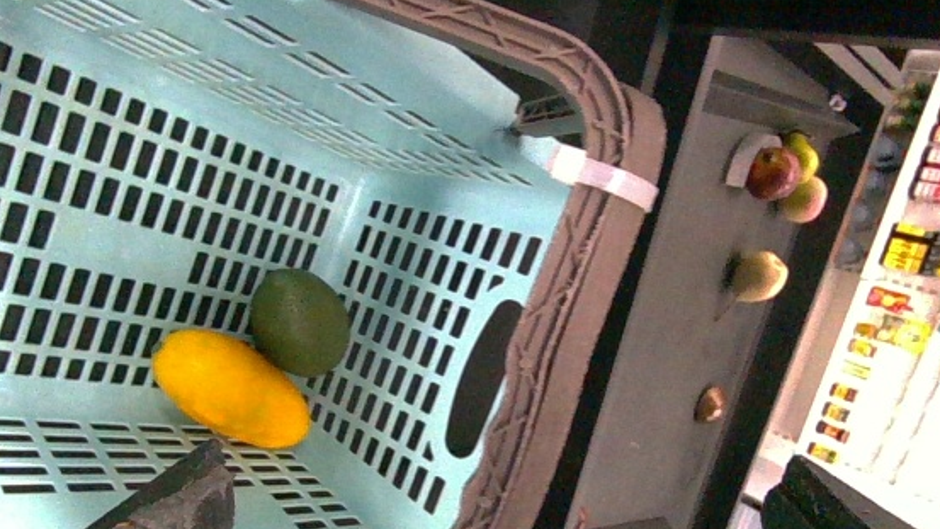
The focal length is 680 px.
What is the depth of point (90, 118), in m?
0.365
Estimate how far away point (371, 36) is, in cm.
23.9
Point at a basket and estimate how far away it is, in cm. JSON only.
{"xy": [75, 123], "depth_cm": 36.1}
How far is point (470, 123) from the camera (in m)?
0.316
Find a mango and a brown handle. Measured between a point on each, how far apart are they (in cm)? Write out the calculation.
Mango: at (233, 388), depth ≈ 42.1 cm
Brown handle: at (534, 380), depth ≈ 21.3 cm
Offset in the image plane ≈ 16.1 cm
Depth offset = 42.1 - 21.3 = 20.8 cm
Total distance = √(offset in the image plane² + depth offset²) = √(16.1² + 20.8²) = 26.3 cm
